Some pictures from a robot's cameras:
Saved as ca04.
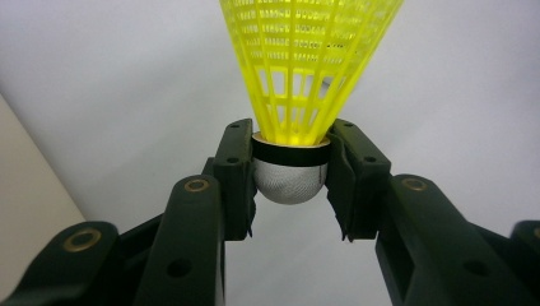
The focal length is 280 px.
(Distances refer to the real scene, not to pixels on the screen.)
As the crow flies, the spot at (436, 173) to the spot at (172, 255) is 19.2 cm.
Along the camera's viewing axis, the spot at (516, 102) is 20.1 cm out.
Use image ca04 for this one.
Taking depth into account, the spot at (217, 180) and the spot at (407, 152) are 15.8 cm apart.
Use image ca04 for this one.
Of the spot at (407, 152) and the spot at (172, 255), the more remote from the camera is the spot at (407, 152).
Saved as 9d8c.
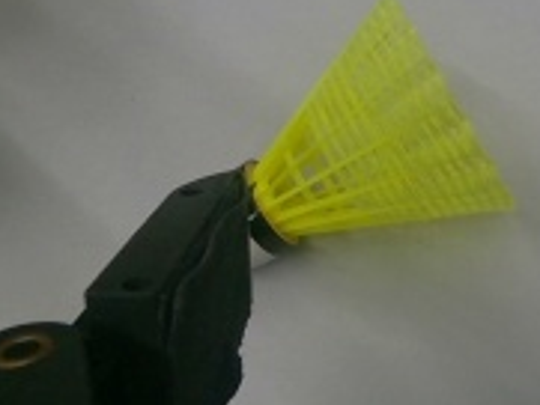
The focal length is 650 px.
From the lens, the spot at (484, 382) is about 15.7 cm away.
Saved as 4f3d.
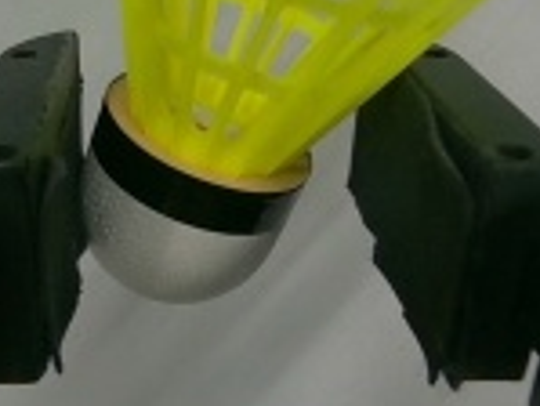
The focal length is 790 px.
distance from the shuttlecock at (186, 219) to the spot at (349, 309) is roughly 6.7 cm
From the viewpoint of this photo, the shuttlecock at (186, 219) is 9.0 cm away.
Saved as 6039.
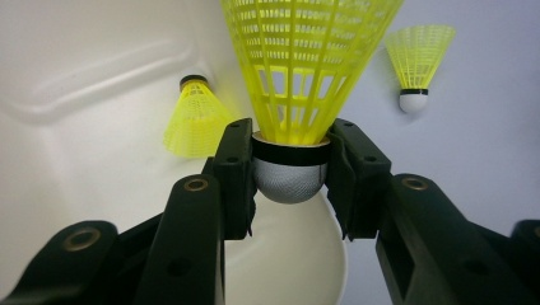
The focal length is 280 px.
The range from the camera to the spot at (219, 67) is 28.0 cm.
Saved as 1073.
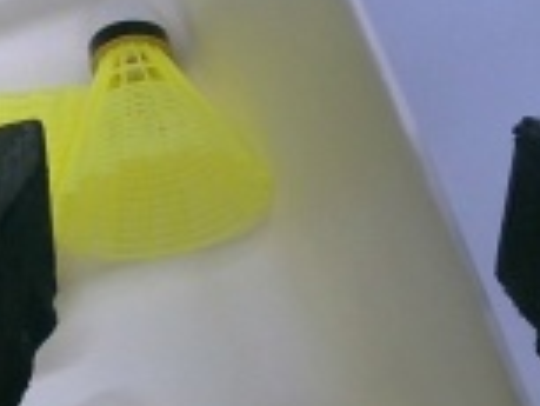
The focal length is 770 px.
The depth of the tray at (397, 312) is 25.5 cm.
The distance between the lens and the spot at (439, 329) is 25.5 cm.
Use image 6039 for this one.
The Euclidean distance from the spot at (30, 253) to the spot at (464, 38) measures 49.1 cm.
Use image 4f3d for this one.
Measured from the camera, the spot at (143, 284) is 9.6 cm away.
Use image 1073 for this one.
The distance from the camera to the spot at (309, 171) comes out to 26.1 cm.
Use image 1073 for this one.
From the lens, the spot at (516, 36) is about 27.7 cm away.
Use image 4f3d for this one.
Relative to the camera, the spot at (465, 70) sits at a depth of 10.0 cm.
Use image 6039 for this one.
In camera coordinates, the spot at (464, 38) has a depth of 32.5 cm.
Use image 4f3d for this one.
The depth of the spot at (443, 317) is 8.8 cm.
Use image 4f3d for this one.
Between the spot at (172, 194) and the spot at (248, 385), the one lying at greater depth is the spot at (248, 385).
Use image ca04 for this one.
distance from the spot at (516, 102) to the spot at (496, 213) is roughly 8.3 cm
